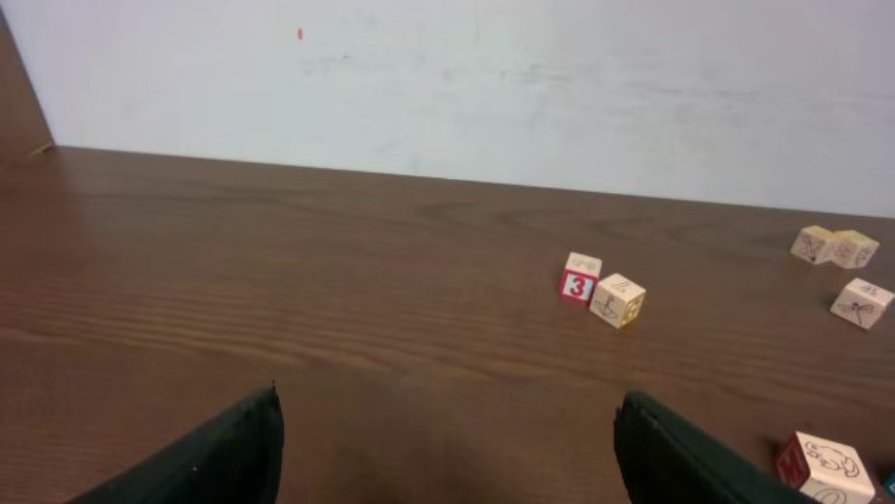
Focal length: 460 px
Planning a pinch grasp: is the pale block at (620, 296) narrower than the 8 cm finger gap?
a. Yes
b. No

a

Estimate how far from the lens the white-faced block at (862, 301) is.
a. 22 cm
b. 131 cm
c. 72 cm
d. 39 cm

d

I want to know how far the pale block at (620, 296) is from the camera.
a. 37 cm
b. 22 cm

a

